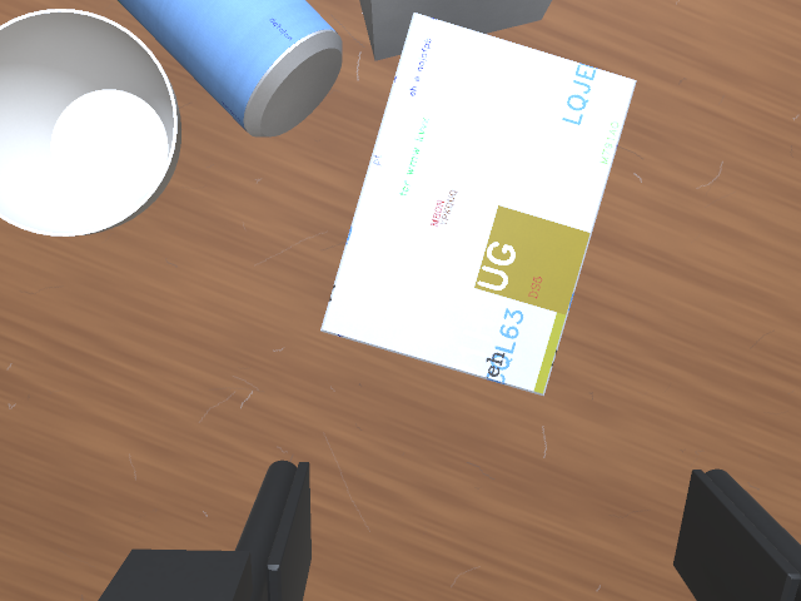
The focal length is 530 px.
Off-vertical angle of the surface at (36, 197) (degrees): 30 degrees
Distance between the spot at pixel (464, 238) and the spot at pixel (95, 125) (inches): 6.9 inches
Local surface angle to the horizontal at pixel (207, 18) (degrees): 20 degrees
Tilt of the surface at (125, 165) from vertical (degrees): 90 degrees
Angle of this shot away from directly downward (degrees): 1 degree
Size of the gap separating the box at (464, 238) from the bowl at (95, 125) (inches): 2.9 inches
